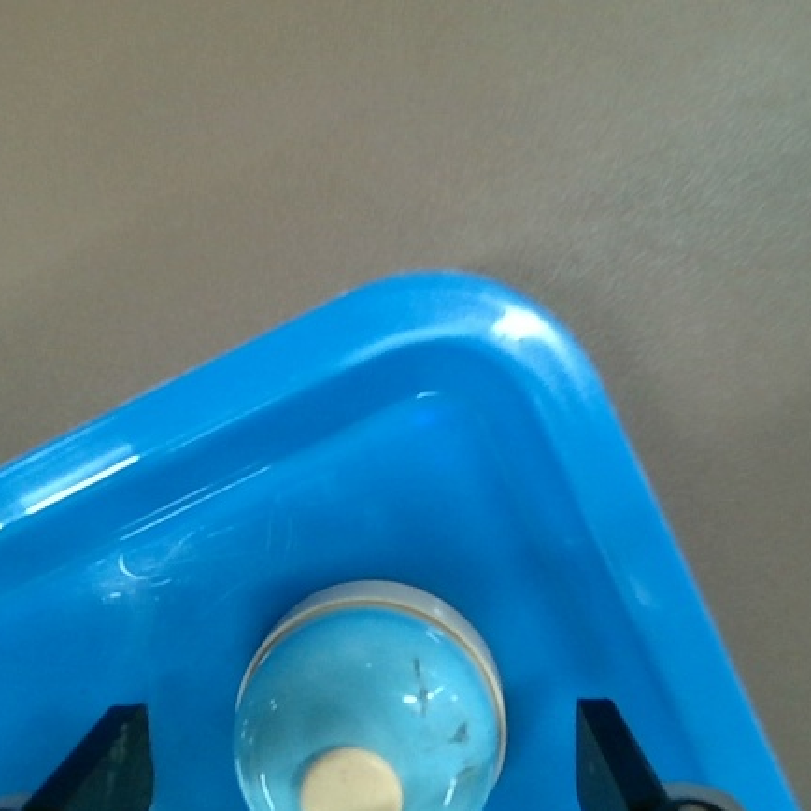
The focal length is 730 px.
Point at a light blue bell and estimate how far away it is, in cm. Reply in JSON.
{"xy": [370, 725], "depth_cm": 14.8}
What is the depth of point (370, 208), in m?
0.175
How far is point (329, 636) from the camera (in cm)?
15.9
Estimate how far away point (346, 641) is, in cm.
15.8
